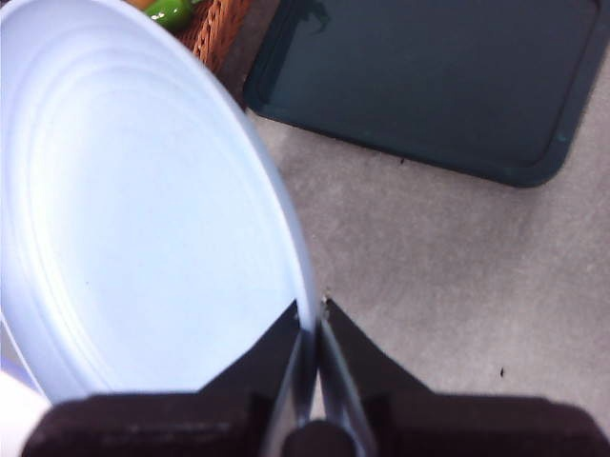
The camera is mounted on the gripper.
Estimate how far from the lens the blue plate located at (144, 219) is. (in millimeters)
174
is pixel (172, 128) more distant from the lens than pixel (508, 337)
no
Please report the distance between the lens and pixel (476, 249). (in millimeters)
305
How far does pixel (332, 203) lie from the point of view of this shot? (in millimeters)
348
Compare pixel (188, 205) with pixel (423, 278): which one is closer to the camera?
pixel (188, 205)
